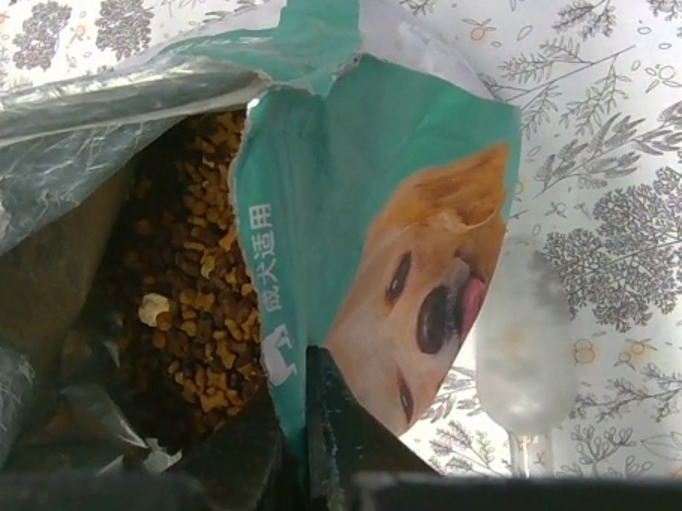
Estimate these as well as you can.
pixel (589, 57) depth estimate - 41 centimeters.
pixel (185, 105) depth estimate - 10 centimeters.
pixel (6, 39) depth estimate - 58 centimeters.
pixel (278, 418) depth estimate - 10 centimeters.
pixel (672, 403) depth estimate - 39 centimeters.
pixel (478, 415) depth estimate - 43 centimeters.
